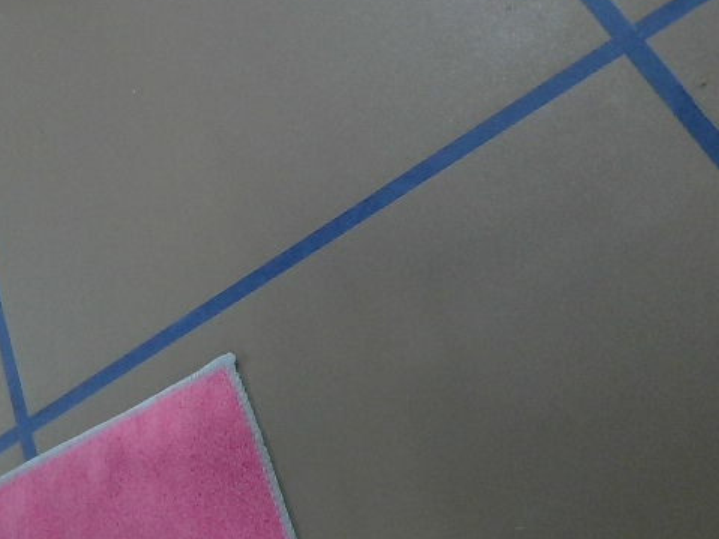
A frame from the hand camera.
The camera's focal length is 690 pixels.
Distance between the towel at pixel (x=126, y=512) and the point at (x=508, y=530) please
Give it in inches.
Approximately 7.9in
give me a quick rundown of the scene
A plain grey-brown surface is marked with strips of blue tape that cross near the left edge and at the top right. A pink piece of fabric with a pale edge comes into view at the bottom left. The rest of the surface looks mostly empty.
How far does the point at (x=204, y=386) lie from the point of view of this shot? Give it in inches.
Approximately 14.5in
Tell me how far into the scene the point at (x=11, y=249) sits, measured from the camera. Give it in inches.
Approximately 17.9in
How far away does the towel at pixel (x=126, y=512) sit from the point where this was shot? Give it in inches.
Approximately 14.6in
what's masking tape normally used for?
masking edges when painting, or marking out areas
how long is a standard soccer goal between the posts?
7.32 m (8 yards)
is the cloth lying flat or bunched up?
lying flat
